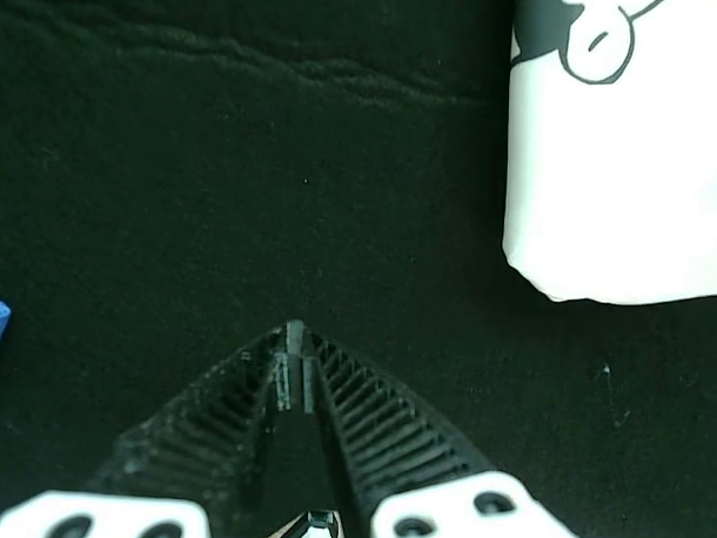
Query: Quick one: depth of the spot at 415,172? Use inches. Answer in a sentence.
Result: The distance between the lens and the spot at 415,172 is 8.1 inches.
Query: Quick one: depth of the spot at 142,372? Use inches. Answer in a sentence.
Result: The distance between the lens and the spot at 142,372 is 8.8 inches.
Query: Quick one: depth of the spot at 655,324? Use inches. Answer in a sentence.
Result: The distance between the lens and the spot at 655,324 is 8.9 inches.
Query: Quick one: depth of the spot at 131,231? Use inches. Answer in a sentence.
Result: The distance between the lens and the spot at 131,231 is 8.2 inches.
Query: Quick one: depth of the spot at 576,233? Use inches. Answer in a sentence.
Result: The distance between the lens and the spot at 576,233 is 7.3 inches.
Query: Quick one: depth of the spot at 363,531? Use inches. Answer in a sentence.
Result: The distance between the lens and the spot at 363,531 is 3.1 inches.
